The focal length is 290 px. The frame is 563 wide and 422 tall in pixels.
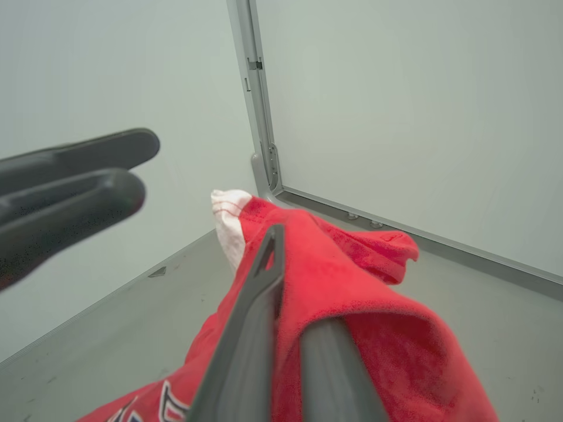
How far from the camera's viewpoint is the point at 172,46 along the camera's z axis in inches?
26.60

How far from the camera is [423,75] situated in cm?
62.7

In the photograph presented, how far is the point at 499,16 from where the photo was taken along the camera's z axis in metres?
0.50

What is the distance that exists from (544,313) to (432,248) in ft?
0.97

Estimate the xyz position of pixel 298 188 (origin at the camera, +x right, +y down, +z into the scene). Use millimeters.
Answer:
(62, -83, 1067)

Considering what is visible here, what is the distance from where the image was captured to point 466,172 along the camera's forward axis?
0.65 m

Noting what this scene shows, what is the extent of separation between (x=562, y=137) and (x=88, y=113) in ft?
2.98

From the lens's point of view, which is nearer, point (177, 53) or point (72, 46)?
point (72, 46)

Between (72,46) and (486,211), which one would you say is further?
(486,211)

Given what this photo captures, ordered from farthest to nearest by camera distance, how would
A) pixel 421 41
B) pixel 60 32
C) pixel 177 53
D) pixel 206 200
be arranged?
pixel 206 200, pixel 177 53, pixel 421 41, pixel 60 32

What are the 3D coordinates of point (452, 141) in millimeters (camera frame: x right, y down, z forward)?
(375, -152, 640)

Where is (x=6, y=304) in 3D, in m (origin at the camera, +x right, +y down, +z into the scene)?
(-0.603, 0.203, 0.580)

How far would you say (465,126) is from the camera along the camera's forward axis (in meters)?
0.61

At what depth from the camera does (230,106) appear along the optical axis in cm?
83.4

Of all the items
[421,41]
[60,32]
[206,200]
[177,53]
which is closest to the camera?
[60,32]

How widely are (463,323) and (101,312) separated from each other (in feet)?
3.07

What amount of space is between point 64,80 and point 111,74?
88 mm

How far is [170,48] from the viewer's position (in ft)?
2.21

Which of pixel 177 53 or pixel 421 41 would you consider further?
pixel 177 53

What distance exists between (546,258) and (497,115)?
0.33 m

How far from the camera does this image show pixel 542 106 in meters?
0.51

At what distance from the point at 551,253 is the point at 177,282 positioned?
941 millimetres

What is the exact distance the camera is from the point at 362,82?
725 millimetres
